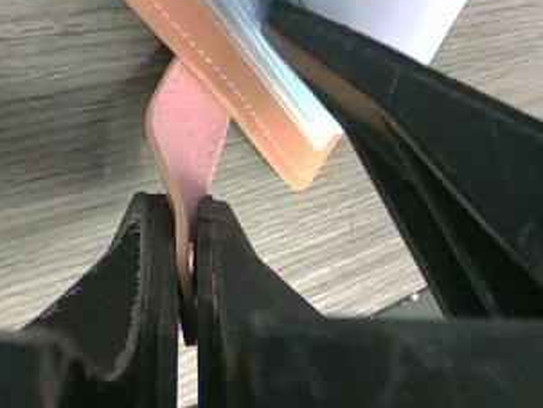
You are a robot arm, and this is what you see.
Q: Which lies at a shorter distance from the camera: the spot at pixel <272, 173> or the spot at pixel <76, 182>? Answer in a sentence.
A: Comparing the spot at pixel <272, 173> with the spot at pixel <76, 182>, the nearer to the camera is the spot at pixel <76, 182>.
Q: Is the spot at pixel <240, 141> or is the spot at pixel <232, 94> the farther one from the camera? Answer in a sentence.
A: Of the spot at pixel <240, 141> and the spot at pixel <232, 94>, the more distant from the viewpoint is the spot at pixel <240, 141>.
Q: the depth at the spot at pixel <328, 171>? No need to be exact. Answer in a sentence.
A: Measured from the camera, the spot at pixel <328, 171> is 0.20 m away.
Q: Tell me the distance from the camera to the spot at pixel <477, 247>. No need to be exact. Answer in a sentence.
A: The spot at pixel <477, 247> has a depth from the camera of 0.11 m.
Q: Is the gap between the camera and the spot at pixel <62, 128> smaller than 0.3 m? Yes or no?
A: Yes
